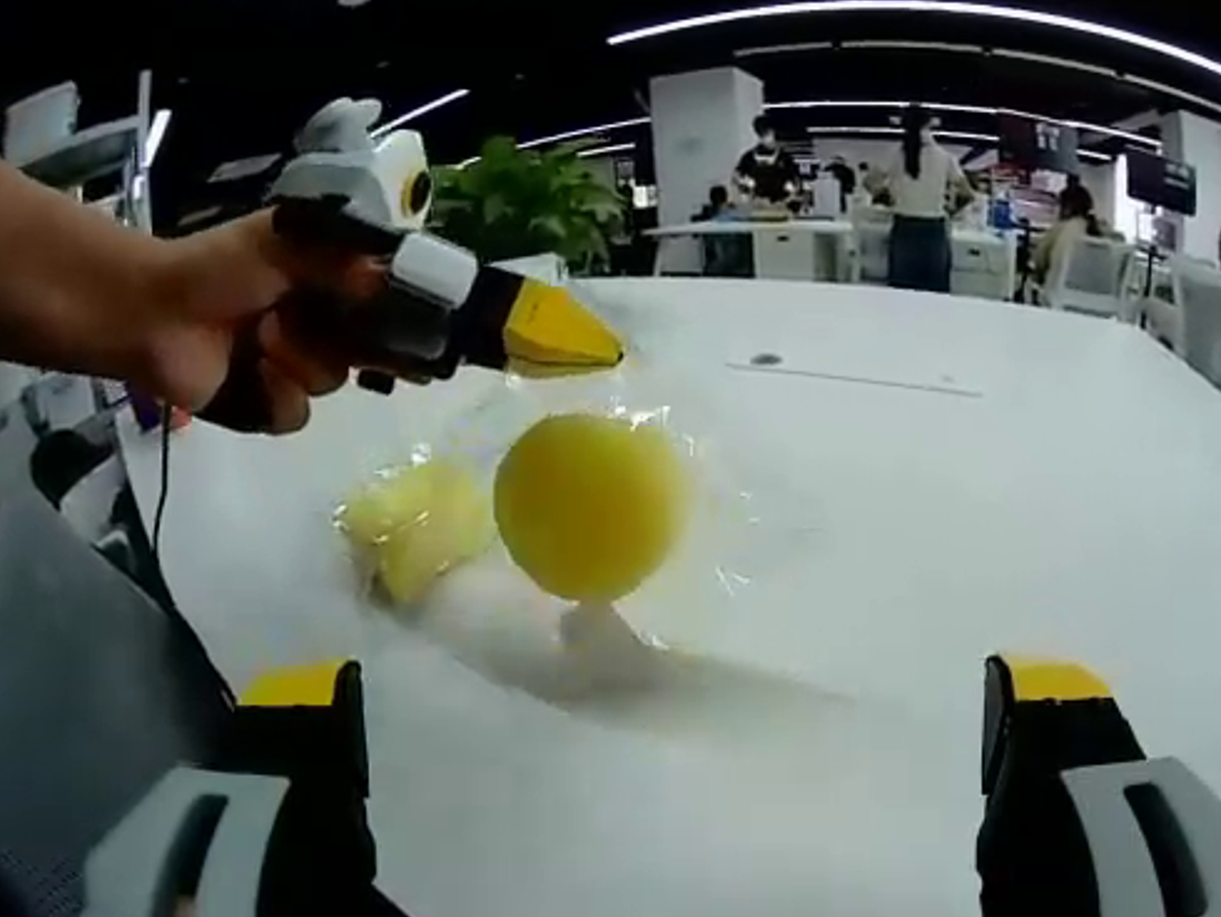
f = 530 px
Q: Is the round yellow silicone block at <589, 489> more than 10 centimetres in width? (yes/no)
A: No
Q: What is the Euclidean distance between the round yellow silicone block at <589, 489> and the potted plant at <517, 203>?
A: Around 66.7 centimetres
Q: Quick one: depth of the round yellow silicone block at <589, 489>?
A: Around 19.8 centimetres
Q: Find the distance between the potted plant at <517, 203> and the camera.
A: Around 71.3 centimetres
